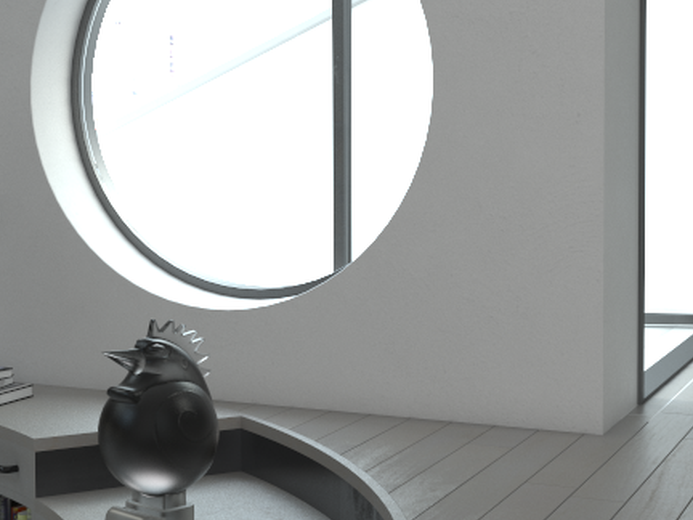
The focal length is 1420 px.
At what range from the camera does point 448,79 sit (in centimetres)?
433

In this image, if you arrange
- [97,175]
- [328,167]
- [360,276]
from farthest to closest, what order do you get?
1. [328,167]
2. [97,175]
3. [360,276]

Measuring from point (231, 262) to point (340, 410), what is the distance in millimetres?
20620

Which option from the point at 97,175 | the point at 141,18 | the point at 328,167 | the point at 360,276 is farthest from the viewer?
the point at 141,18

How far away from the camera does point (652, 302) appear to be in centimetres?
2837

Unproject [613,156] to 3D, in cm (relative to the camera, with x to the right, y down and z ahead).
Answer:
(78, -31, 430)

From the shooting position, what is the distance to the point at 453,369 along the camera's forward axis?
4394 millimetres

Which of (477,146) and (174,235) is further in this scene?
(174,235)

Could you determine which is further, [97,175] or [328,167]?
[328,167]

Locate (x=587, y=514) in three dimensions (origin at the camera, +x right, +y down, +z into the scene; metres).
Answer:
(0.54, 0.58, 3.35)

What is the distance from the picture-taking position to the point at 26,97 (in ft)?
16.0

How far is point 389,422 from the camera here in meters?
4.37

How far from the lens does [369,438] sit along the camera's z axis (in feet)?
13.6

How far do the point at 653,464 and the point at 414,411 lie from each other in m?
0.83

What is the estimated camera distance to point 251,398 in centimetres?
466

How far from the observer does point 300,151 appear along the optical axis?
24931mm

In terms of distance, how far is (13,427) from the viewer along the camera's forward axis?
13.8ft

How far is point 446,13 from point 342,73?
59.4 feet

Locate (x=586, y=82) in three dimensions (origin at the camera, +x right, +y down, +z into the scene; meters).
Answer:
(0.68, -0.51, 4.18)

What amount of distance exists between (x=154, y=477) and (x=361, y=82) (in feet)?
127

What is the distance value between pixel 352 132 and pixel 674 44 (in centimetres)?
1498

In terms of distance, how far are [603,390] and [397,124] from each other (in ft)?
124
